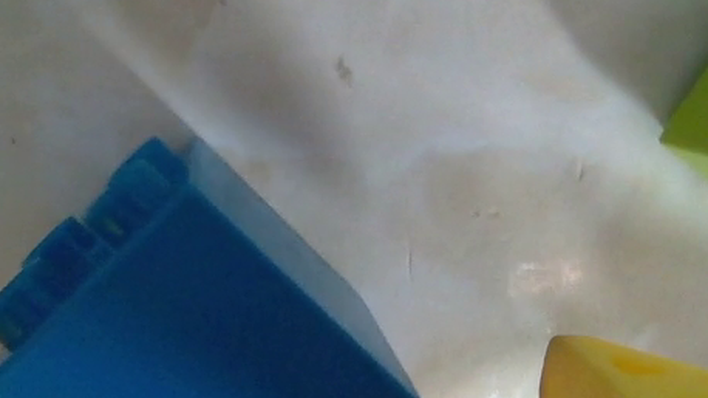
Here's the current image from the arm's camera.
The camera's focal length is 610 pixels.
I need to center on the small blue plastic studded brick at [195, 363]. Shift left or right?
left
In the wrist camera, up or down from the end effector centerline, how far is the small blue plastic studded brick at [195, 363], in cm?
up: 2.2
